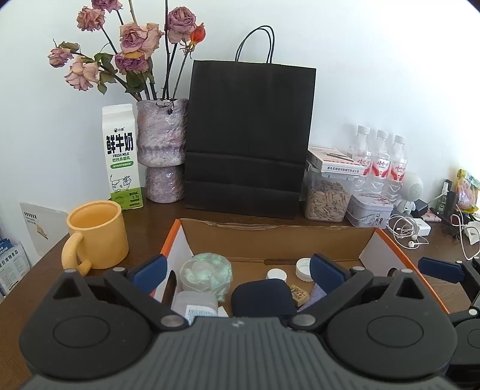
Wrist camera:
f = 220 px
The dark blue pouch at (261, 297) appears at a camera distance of 9.5 inches.
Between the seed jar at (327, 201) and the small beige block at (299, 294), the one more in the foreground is the small beige block.
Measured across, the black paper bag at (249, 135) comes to 9.9 inches.
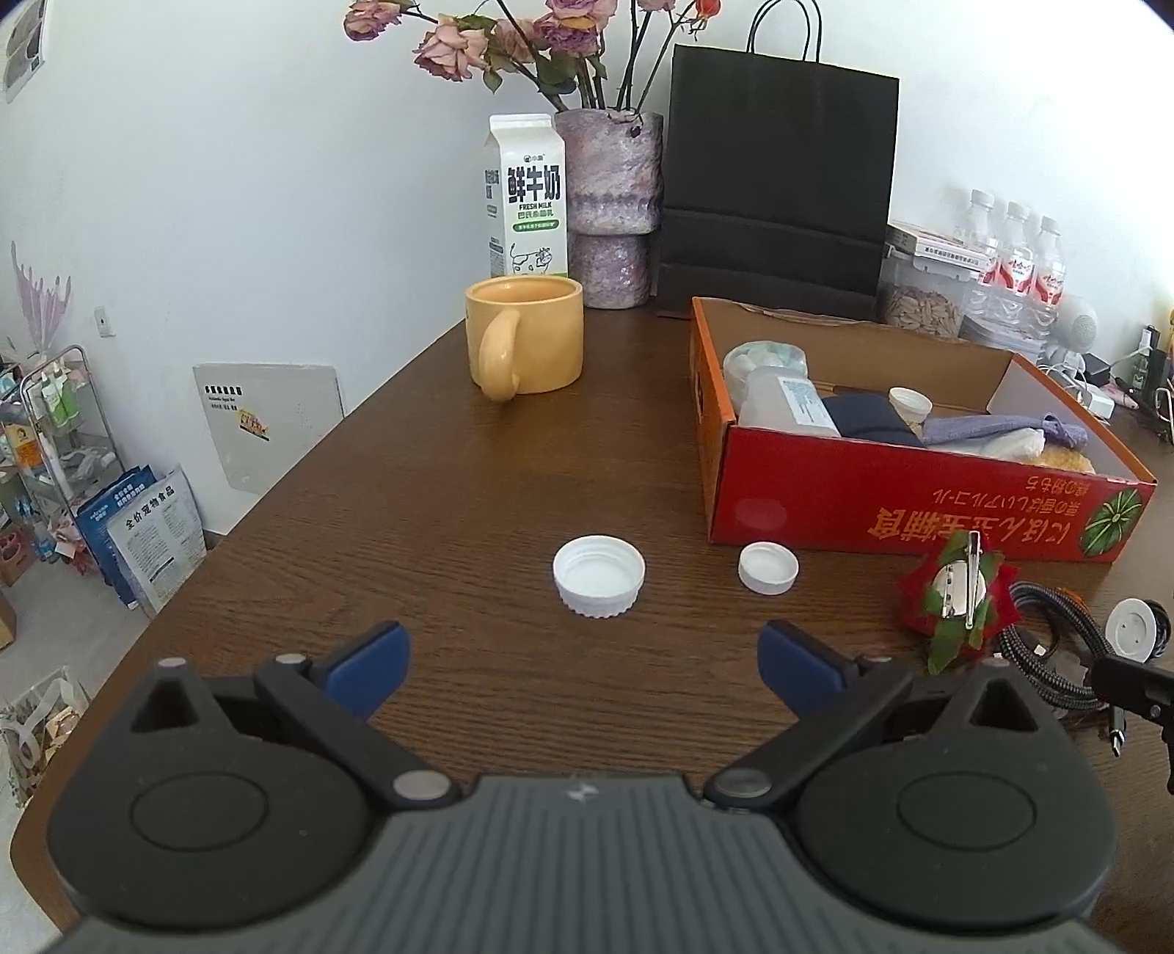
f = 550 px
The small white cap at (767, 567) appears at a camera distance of 10.1 inches.
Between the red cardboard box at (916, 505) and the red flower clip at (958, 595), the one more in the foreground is the red flower clip.
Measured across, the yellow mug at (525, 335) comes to 3.7 inches.
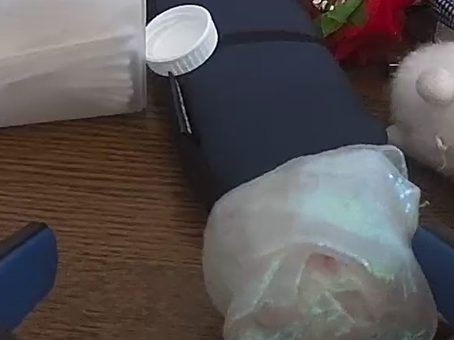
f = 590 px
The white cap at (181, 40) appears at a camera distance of 8.7 inches.
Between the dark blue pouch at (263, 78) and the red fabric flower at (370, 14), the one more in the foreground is the dark blue pouch.
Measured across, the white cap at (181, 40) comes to 1.1 inches.
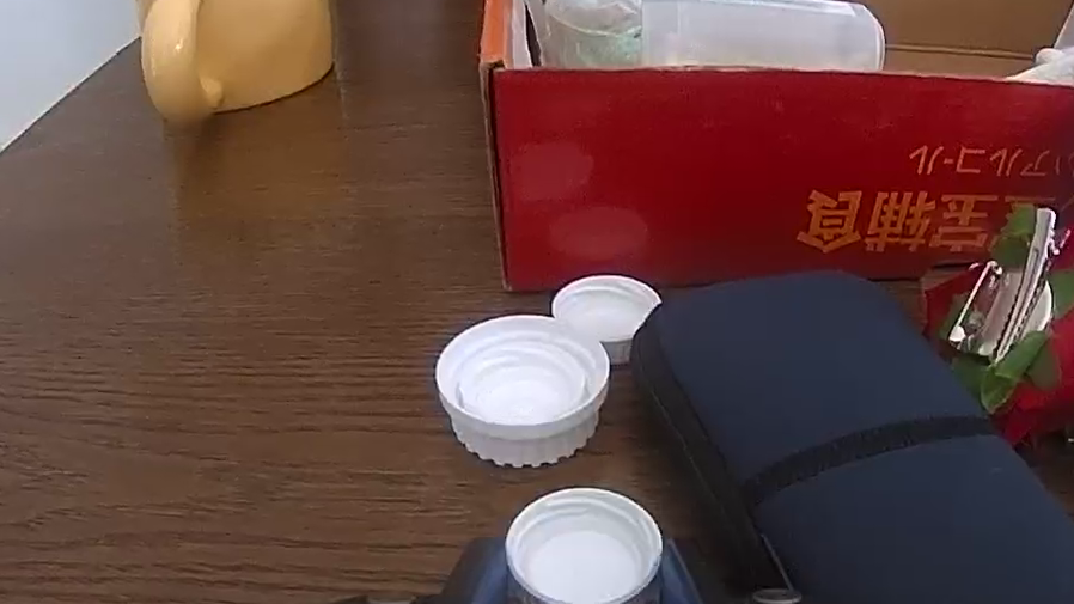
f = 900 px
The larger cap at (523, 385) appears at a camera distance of 8.4 inches.
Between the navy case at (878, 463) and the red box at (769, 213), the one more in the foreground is the navy case.
